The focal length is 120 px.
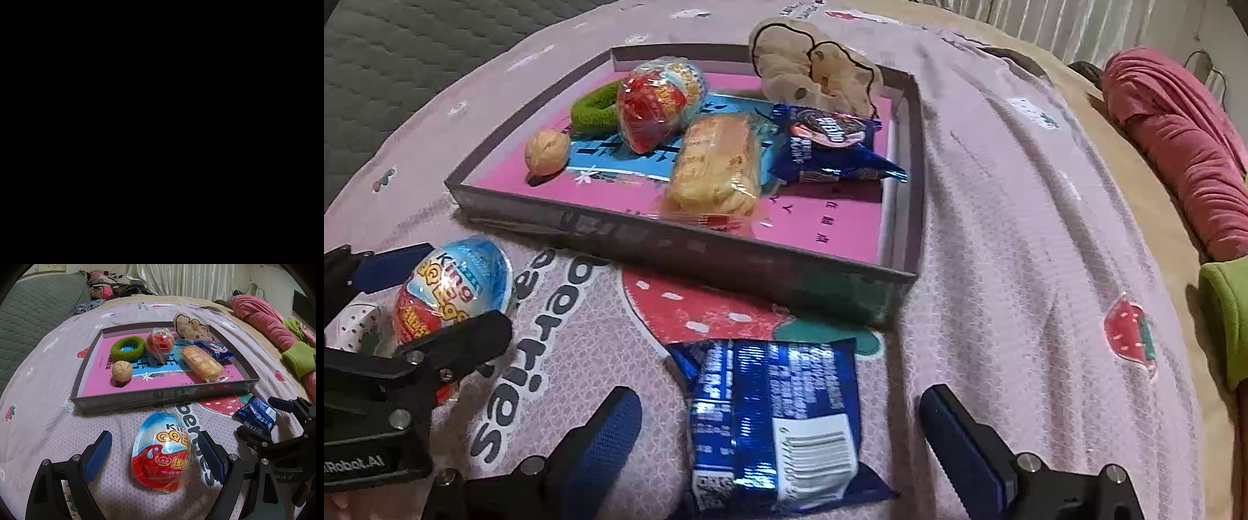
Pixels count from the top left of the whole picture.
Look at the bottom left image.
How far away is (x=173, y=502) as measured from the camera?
0.281 ft

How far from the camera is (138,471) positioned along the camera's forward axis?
0.080 meters

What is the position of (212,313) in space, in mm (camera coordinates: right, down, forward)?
(295, -441, 464)

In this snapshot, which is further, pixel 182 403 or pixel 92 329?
pixel 92 329

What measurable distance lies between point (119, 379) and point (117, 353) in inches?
2.55

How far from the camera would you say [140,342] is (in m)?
0.224

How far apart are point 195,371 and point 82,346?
290mm

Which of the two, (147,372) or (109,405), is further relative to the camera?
(147,372)

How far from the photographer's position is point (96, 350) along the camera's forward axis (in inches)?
9.11

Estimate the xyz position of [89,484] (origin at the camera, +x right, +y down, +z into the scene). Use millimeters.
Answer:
(-72, 93, 93)

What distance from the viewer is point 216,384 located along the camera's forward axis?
0.489 feet

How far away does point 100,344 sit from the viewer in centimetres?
25.5

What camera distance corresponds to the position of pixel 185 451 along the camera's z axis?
85 mm

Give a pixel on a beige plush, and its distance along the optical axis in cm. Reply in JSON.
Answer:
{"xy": [189, 327], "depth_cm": 22.3}

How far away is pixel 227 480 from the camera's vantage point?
5.0 centimetres

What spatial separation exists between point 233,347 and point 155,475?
11.11 inches

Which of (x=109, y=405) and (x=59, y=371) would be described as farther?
(x=59, y=371)

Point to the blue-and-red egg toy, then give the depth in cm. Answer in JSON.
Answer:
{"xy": [161, 455], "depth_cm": 7.8}

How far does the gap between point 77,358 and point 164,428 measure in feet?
0.870
